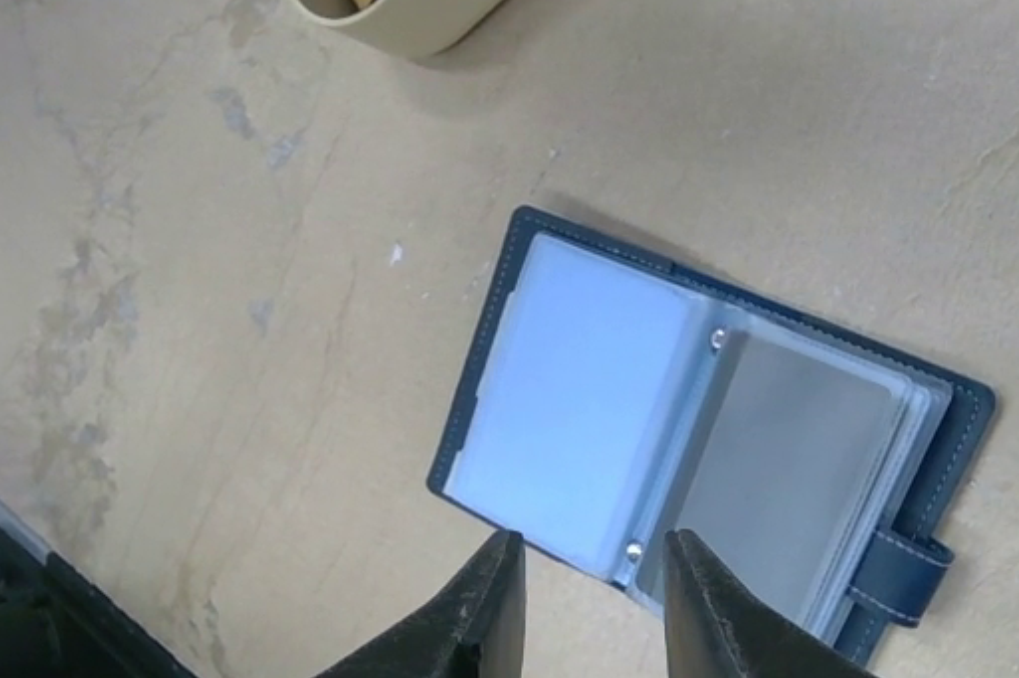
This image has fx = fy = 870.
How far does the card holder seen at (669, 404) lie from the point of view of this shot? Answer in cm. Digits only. 25.8
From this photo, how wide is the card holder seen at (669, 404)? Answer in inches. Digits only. 3.9
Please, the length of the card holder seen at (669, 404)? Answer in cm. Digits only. 15.7
